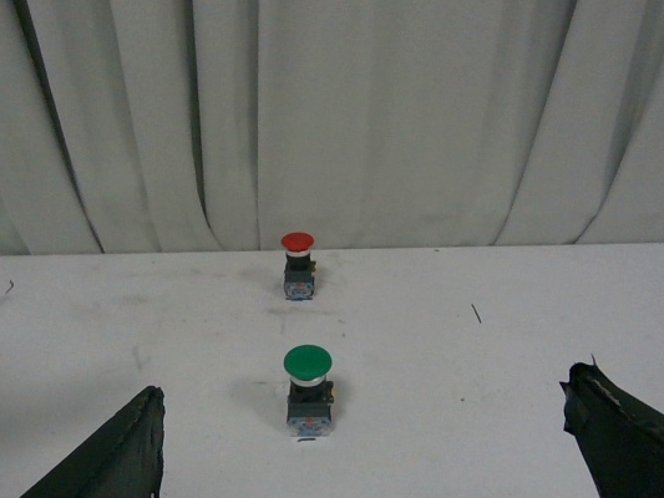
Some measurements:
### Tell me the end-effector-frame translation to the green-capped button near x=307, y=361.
Left 8 millimetres; down 184 millimetres; forward 230 millimetres

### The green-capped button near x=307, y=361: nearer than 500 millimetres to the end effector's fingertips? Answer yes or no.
Yes

